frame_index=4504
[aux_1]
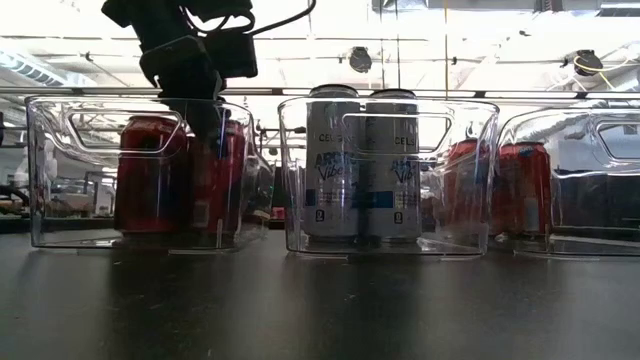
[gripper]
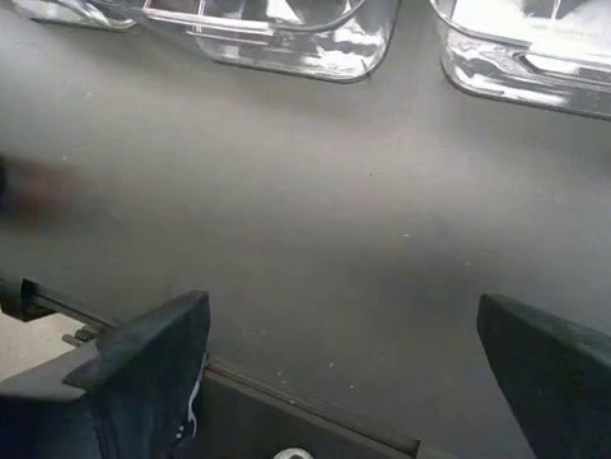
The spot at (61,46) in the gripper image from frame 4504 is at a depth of 35.0 centimeters.
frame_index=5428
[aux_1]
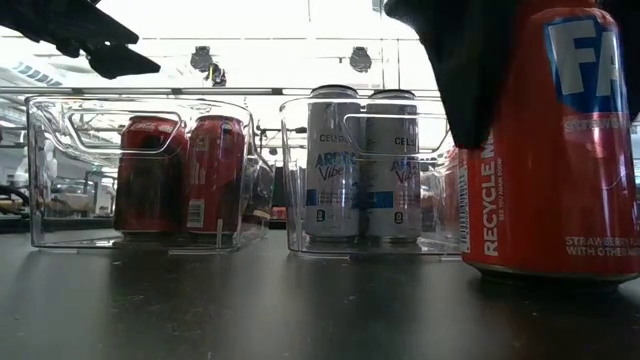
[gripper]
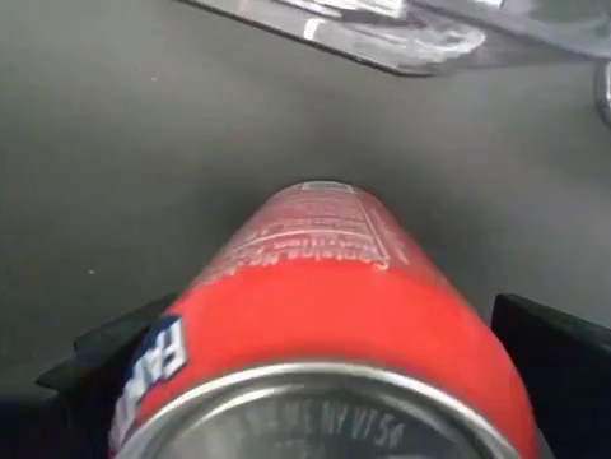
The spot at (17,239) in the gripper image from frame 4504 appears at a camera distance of 36.8 centimeters.
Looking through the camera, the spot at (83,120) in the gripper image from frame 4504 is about 34.5 centimeters away.
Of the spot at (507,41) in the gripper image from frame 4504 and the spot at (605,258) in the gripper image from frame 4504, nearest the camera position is the spot at (507,41) in the gripper image from frame 4504.
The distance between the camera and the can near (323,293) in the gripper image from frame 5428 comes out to 5.7 centimeters.
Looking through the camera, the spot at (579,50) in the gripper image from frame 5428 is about 14.8 centimeters away.
